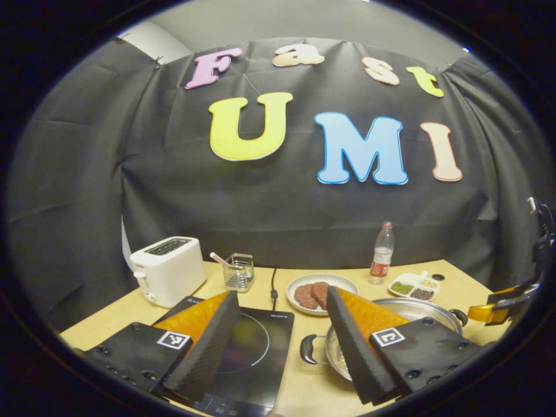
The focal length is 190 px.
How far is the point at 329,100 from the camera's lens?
0.61m

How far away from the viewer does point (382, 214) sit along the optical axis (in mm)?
638

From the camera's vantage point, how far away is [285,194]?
26.75 inches

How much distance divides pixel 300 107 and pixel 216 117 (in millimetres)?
352

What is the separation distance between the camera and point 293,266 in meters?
0.71

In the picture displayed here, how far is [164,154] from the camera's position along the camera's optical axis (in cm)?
69.9

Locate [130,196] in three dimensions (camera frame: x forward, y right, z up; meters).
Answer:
(0.726, -0.761, 0.079)

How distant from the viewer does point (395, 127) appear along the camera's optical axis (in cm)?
58.7

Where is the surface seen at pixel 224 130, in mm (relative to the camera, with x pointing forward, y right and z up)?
(664, -215, 361)

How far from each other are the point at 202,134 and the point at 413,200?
92.4cm

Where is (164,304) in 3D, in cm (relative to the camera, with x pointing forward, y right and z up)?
(37.4, -31.6, -30.1)

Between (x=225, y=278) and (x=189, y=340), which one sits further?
(x=225, y=278)

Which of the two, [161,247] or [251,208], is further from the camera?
[251,208]

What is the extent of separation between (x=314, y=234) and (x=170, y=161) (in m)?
0.71

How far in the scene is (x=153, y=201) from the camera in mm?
729

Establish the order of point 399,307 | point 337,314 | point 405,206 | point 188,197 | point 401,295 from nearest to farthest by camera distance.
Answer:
point 337,314
point 399,307
point 401,295
point 405,206
point 188,197

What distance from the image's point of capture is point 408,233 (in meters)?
0.62

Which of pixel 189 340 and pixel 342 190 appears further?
pixel 342 190

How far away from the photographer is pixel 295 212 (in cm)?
68.4

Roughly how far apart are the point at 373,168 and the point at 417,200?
0.822ft

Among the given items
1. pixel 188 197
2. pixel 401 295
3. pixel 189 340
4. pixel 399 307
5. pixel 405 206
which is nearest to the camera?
pixel 189 340

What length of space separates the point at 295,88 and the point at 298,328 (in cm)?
93.9

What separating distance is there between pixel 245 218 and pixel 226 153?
30.0cm
